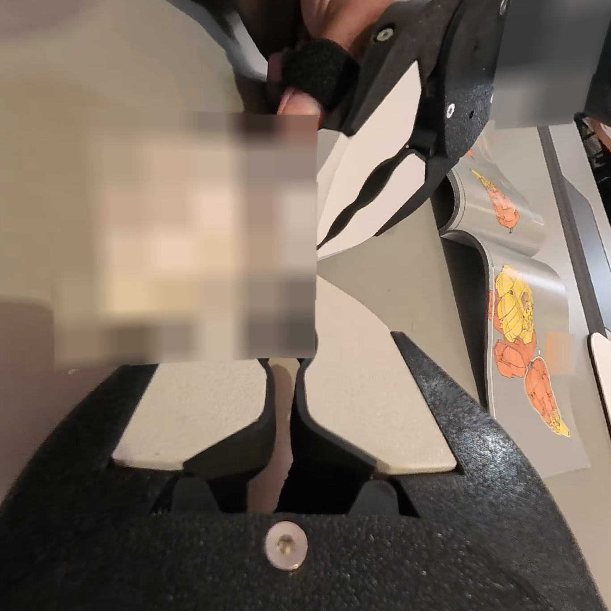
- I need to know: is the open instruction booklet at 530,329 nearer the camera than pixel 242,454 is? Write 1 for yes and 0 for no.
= 0
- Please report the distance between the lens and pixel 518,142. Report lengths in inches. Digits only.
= 19.2
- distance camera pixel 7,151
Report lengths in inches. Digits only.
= 5.0
